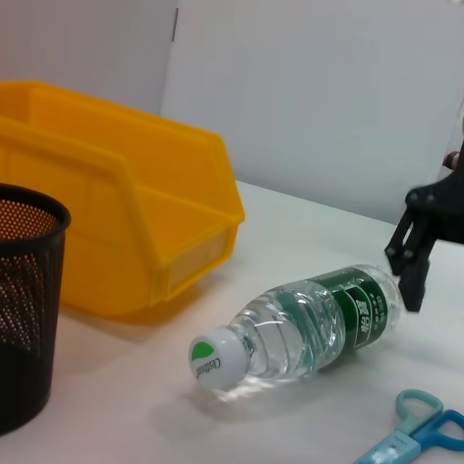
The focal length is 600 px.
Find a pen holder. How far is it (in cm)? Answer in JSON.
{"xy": [12, 315], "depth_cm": 27.7}
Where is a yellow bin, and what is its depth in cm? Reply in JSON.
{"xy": [101, 226], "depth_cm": 38.1}
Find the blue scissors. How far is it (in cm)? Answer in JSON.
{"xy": [411, 442], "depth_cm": 34.4}
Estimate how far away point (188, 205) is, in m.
0.50
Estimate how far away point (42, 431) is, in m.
0.30
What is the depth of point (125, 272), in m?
0.39
